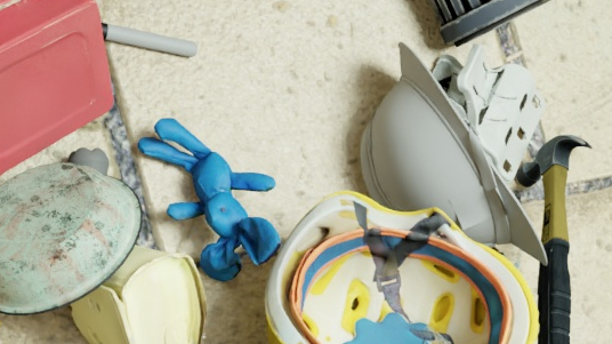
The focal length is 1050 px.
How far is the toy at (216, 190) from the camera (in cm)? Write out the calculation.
Edge pixels: (170, 118), (261, 264)
Actual size ≈ 16.1 cm
Size in the image = √((261 - 170)² + (264 - 118)²) = 172 px
Distance from the camera = focal length · actual size / size in the image = 1050 · 16.1 / 172 = 98.3 cm
